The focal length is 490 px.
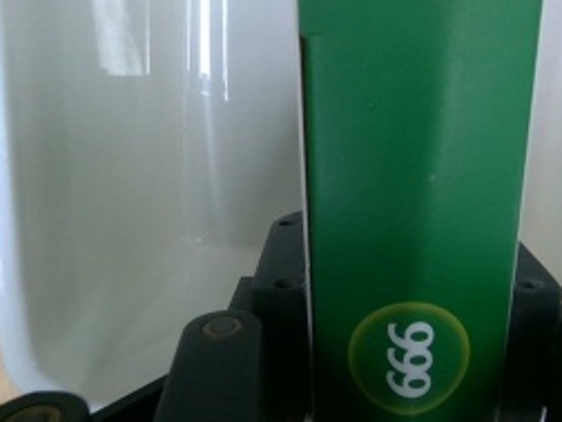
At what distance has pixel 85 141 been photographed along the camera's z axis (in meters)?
0.160

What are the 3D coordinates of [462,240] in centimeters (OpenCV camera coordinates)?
(2.4, 0.4, 6.2)

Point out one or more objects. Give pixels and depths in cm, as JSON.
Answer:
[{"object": "green carton", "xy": [415, 235], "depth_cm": 6.3}]

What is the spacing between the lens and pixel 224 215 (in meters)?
0.244

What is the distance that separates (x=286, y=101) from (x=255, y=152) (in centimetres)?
2.8

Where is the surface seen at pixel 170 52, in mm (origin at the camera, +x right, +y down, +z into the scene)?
(-49, -71, 228)

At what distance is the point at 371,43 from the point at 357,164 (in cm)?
1.4

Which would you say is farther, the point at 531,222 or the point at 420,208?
the point at 531,222

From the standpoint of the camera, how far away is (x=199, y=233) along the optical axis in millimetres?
246

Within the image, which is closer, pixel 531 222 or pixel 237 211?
pixel 531 222

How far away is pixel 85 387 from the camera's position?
12.9 centimetres

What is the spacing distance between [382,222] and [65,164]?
10.5 cm

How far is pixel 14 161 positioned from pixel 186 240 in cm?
13.2

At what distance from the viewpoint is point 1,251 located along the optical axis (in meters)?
0.119

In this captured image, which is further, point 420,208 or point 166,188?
point 166,188

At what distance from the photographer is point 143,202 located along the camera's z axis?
0.233 m

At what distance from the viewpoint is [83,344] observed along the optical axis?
14.1cm

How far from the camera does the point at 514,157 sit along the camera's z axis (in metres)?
0.059
